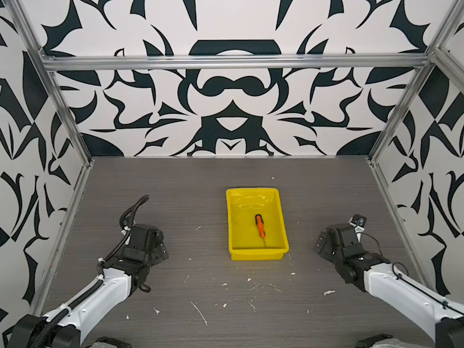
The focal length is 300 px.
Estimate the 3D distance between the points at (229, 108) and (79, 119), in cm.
56.7
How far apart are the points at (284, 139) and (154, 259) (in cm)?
70.7
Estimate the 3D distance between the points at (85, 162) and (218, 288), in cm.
77.9
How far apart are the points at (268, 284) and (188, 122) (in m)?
0.65
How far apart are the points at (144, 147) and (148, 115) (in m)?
0.16
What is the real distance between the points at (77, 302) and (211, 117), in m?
0.82
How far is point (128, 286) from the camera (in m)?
0.60
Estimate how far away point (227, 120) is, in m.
1.15
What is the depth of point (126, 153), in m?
1.28
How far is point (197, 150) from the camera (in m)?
1.26
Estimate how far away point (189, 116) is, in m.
1.14
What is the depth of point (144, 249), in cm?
69.9
